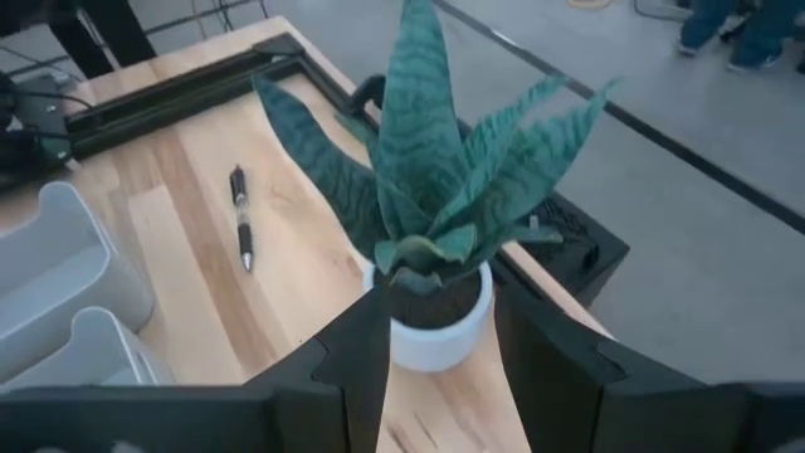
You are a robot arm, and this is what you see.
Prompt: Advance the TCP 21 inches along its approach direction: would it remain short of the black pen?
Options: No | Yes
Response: No

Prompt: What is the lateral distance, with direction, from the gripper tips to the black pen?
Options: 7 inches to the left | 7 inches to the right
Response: 7 inches to the left

